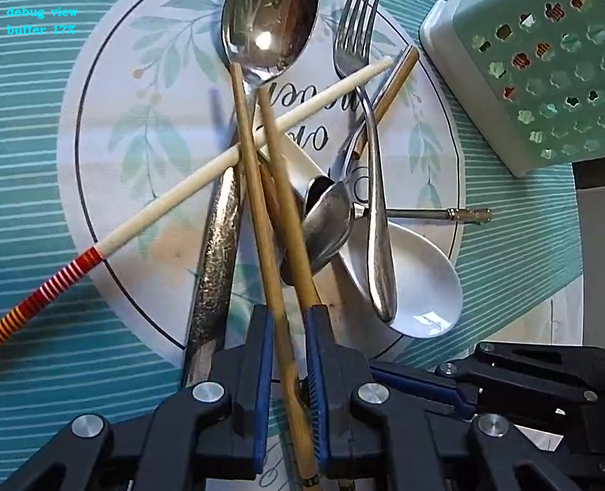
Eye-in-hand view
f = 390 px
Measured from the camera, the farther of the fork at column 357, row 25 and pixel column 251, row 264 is the fork at column 357, row 25.
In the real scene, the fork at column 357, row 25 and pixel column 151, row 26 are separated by 0.103 m, point to point.
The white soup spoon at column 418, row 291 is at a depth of 0.158 m.
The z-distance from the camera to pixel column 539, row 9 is 0.140 m.
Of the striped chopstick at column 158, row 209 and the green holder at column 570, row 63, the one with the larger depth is the green holder.
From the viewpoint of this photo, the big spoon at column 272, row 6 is 0.129 m away.
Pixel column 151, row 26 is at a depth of 0.122 m.
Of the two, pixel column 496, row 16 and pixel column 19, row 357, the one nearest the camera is pixel column 19, row 357.
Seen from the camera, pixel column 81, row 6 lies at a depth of 0.107 m.
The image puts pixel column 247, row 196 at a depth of 0.136 m.
